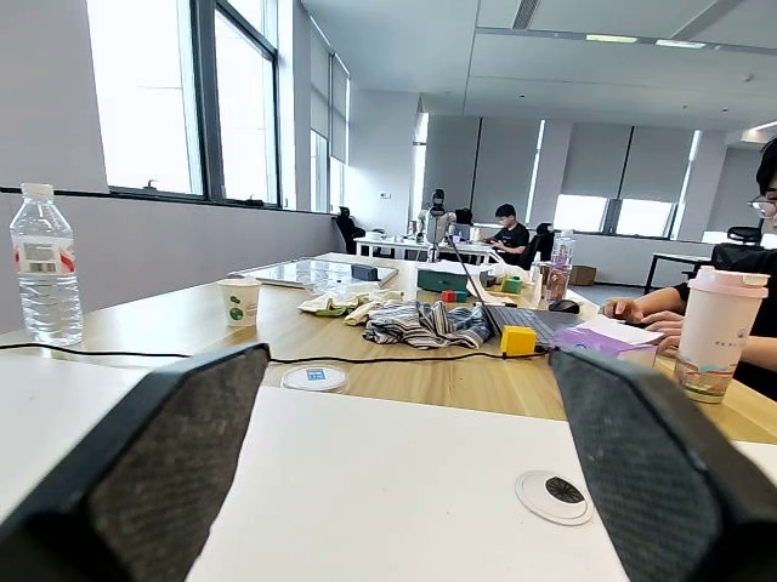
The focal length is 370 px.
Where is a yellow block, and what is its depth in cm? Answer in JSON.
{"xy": [519, 340], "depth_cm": 64.4}
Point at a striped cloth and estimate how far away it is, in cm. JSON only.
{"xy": [425, 326], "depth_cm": 71.3}
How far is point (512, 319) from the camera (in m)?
0.834
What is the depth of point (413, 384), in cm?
50.6
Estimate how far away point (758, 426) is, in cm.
46.7
